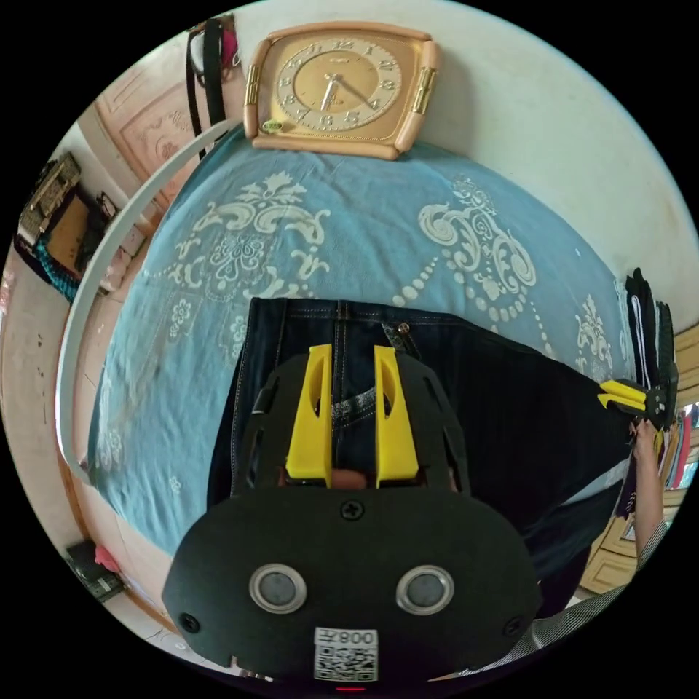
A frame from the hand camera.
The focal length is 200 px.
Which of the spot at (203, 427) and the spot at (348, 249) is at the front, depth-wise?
The spot at (203, 427)

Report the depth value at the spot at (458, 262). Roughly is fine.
~320 millimeters

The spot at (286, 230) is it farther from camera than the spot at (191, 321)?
Yes

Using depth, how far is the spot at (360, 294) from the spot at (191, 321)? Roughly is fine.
~278 millimeters

